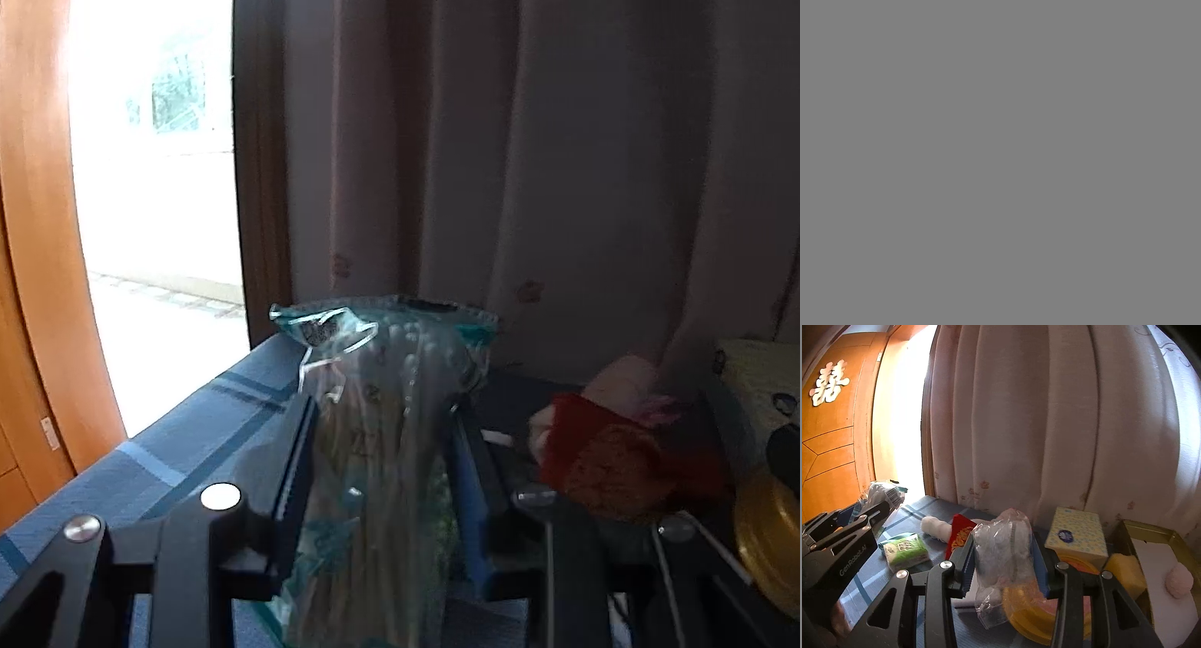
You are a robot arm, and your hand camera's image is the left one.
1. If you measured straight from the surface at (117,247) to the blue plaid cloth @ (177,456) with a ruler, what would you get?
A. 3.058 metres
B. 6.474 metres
A. 3.058 metres
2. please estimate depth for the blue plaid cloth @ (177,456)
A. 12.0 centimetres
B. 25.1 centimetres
B. 25.1 centimetres
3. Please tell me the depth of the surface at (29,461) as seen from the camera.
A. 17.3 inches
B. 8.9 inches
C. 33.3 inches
C. 33.3 inches
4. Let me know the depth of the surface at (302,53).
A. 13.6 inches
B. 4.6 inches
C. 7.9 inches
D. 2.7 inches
A. 13.6 inches
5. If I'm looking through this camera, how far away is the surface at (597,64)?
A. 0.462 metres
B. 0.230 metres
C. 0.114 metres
B. 0.230 metres
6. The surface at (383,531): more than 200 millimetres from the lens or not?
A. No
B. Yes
A. No
